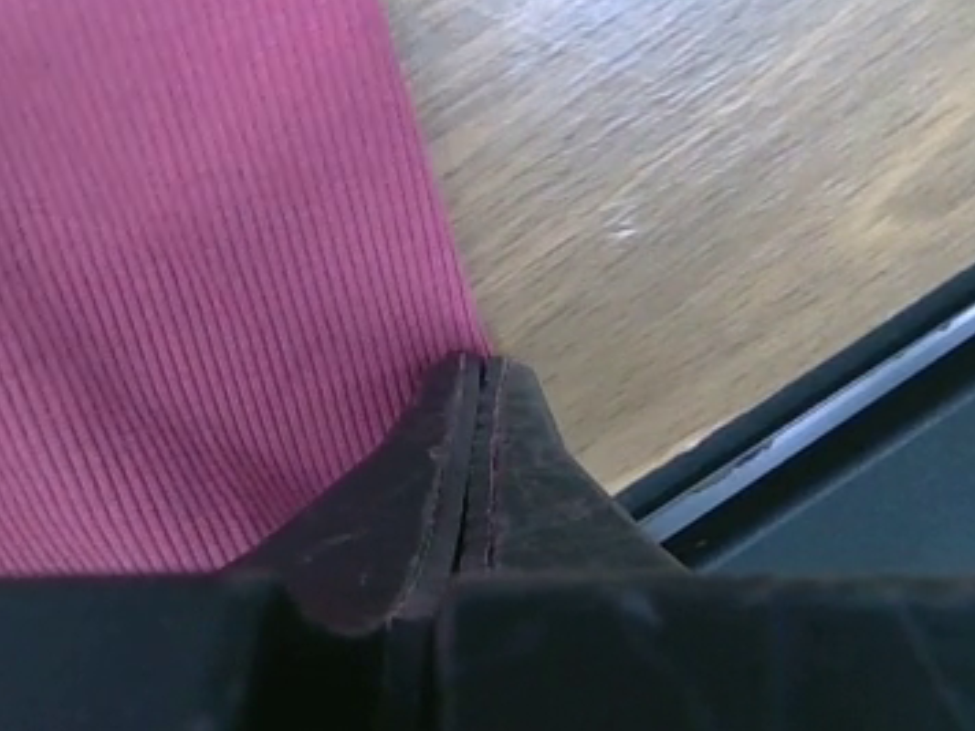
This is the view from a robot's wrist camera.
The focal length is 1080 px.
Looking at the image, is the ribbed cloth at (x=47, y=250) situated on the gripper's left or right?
From what I can see, left.

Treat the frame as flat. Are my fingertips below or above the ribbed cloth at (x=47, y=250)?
In the frame, the fingertips are below the ribbed cloth at (x=47, y=250).

